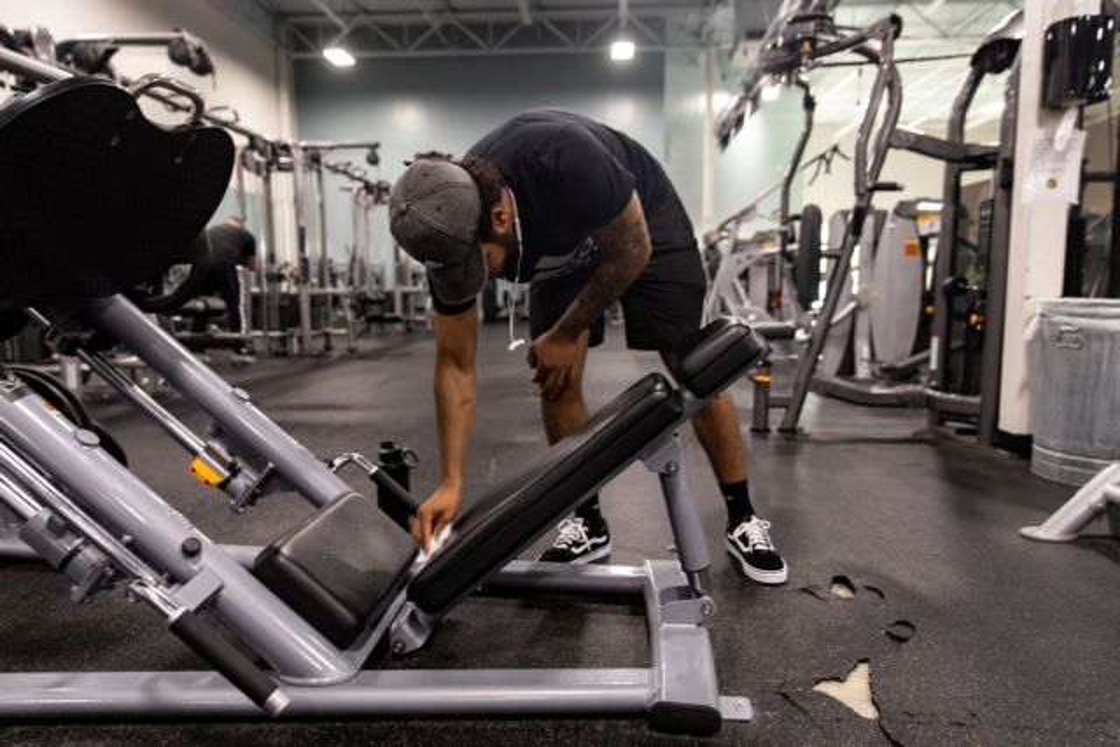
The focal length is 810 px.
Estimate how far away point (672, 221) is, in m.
1.95
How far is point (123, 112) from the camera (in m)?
1.27
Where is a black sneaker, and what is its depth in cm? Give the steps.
Pixel: (578, 543)
Endpoints: (538, 558), (609, 534)
Size in pixels = sqrt((609 - 538)**2 + (558 - 534)**2) = 75 px
Real size ~ 18.6 cm
Distance from the camera = focal length * real size / size in pixels = 810 * 18.6 / 75 = 200.9 cm
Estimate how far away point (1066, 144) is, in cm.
278.9
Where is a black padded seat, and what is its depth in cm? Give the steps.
Pixel: (545, 494)
Endpoints: (415, 602), (671, 389)
Size in pixels = sqrt((671 - 415)**2 + (602 - 389)**2) = 333 px
Real size ~ 54.9 cm
Distance from the camera = focal length * real size / size in pixels = 810 * 54.9 / 333 = 133.5 cm
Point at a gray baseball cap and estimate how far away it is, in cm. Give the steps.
Pixel: (440, 226)
Endpoints: (419, 160), (466, 301)
Size in pixels = sqrt((466 - 419)**2 + (301 - 160)**2) = 149 px
Real size ~ 26.4 cm
Distance from the camera = focal length * real size / size in pixels = 810 * 26.4 / 149 = 143.5 cm
